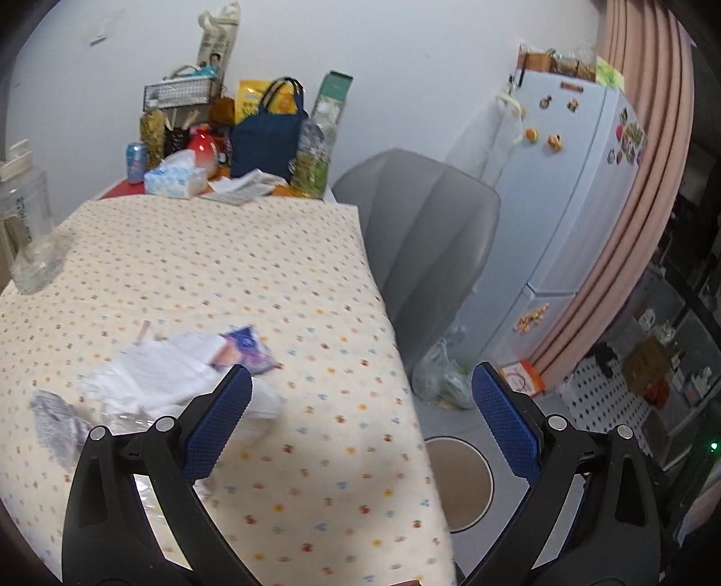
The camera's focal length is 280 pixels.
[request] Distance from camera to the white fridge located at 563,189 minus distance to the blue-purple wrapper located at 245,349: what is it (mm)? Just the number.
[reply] 493
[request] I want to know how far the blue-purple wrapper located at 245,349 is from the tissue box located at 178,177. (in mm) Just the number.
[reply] 457
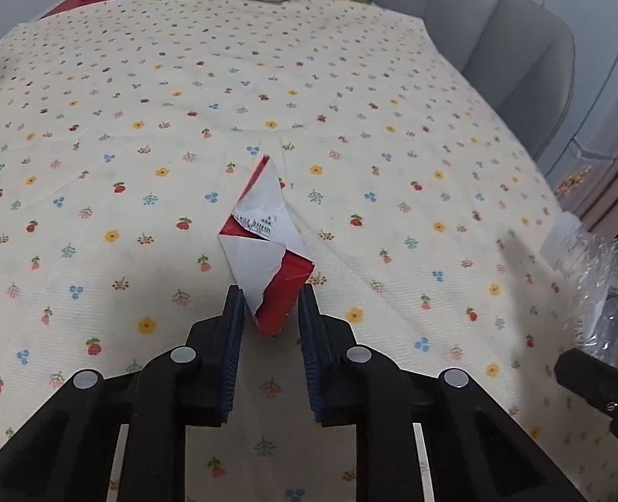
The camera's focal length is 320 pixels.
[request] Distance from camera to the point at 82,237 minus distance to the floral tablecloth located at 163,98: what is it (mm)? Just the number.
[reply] -66
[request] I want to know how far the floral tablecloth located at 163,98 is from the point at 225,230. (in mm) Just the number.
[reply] 131
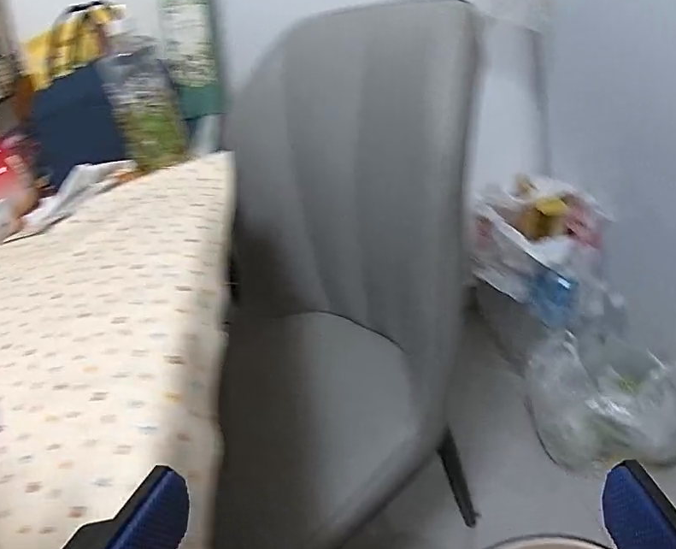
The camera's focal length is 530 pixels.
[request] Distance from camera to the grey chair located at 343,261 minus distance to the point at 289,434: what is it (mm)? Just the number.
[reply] 145
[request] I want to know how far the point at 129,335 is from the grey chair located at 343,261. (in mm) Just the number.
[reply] 465
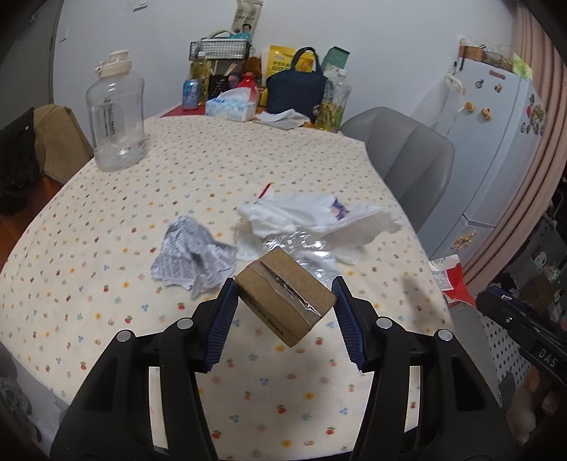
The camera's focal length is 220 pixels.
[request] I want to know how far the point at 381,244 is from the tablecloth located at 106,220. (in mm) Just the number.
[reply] 392
